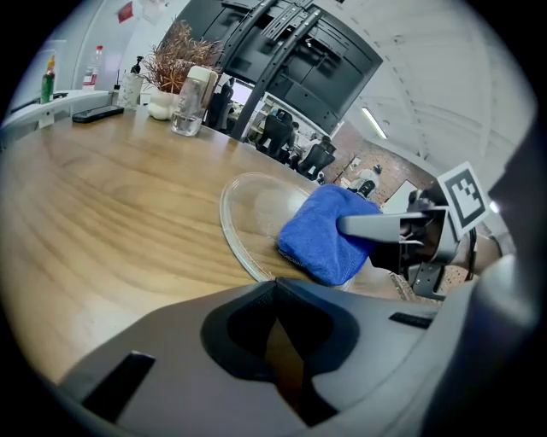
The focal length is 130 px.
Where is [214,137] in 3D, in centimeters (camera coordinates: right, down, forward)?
(-17.3, -23.4, 32.1)

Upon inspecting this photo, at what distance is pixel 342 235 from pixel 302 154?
8.345ft

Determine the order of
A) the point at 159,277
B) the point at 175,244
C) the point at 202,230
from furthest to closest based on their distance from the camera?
the point at 202,230
the point at 175,244
the point at 159,277

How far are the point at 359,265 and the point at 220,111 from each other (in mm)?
1871

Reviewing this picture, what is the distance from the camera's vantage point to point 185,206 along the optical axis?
0.125 metres

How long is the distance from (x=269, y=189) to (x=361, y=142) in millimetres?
4891

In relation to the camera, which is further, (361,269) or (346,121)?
(346,121)

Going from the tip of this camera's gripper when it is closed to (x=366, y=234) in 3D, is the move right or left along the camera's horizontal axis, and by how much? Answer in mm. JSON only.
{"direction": "right", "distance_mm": 99}

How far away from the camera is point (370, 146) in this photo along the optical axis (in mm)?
3311

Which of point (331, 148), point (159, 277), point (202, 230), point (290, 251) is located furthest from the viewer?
point (331, 148)

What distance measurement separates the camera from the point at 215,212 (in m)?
0.143

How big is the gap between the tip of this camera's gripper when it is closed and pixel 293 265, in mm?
39

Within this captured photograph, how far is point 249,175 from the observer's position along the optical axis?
0.764ft

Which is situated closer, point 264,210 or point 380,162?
point 264,210

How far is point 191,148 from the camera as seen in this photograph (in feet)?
0.702

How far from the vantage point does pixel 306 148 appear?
223.1 centimetres

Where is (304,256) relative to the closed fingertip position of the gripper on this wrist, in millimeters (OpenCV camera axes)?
(27, -10, 29)

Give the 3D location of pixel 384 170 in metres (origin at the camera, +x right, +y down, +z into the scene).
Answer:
(3.140, -1.365, 2.893)

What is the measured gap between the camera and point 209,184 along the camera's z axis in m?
0.171

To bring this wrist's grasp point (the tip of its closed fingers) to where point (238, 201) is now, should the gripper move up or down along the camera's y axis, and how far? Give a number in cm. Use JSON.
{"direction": "up", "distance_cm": 7.6}

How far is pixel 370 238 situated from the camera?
128mm

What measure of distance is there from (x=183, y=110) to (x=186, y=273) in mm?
329

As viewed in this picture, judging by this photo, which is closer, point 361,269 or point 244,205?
point 244,205

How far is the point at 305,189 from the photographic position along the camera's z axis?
1.284 feet

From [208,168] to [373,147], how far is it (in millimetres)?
4978

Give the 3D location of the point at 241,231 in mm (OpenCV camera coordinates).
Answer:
(-35, 15, 136)

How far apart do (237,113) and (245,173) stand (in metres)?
1.963
